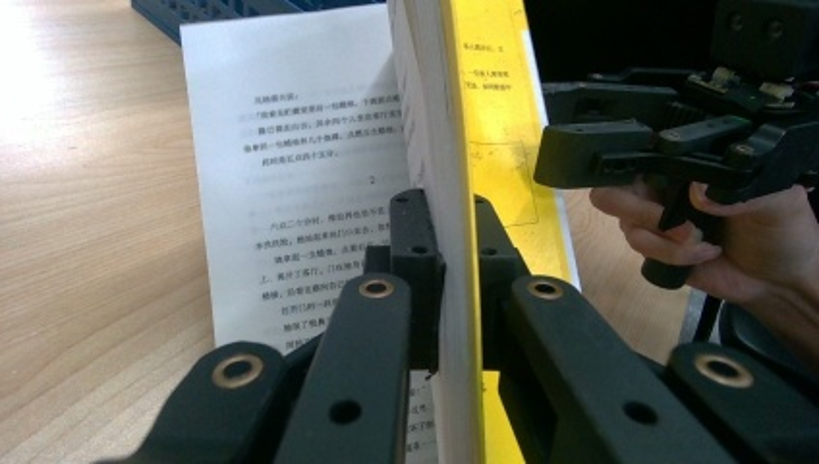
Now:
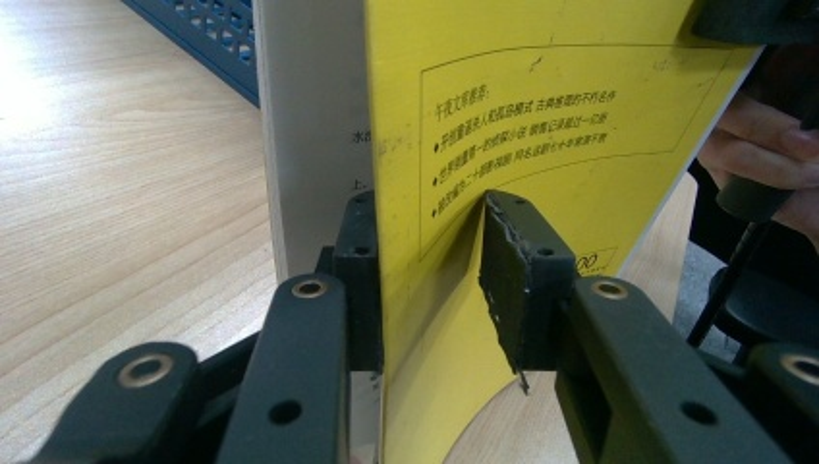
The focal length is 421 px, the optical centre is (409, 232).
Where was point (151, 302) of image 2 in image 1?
[199, 311]
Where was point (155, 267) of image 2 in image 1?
[202, 280]
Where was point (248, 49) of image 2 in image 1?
hidden
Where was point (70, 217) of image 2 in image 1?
[131, 234]
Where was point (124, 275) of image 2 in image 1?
[176, 286]
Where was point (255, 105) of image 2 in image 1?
hidden
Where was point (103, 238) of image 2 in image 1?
[158, 254]
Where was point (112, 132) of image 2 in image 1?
[165, 159]
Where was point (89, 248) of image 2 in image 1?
[147, 262]
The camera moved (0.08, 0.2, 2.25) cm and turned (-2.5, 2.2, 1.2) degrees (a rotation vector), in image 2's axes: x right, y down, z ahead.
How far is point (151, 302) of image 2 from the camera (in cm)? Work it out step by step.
Match in image 1: (199, 311)
Lens distortion: small
Without the rotation = (199, 311) rotated by (2.5, -2.2, -1.2) degrees = (182, 298)
Parallax in x = 182 - 151 = 31 px
Pixels from centre = 182 - 409 = -227 px
Depth = (focal length * move right - pixels from centre * move ahead) / parallax = (421 * 0.08 - (-227) * 2.25) / 31 = (33.68 - (-510.75)) / 31 = 544.43 / 31 = 17.6 cm
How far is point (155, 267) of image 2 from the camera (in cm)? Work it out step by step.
Match in image 1: (202, 280)
Lens distortion: small
Without the rotation = (202, 280) rotated by (2.5, -2.2, -1.2) degrees = (183, 267)
Parallax in x = 183 - 155 = 28 px
Pixels from centre = 183 - 409 = -226 px
Depth = (focal length * move right - pixels from centre * move ahead) / parallax = (421 * 0.08 - (-226) * 2.25) / 28 = (33.68 - (-508.5)) / 28 = 542.18 / 28 = 19.4 cm
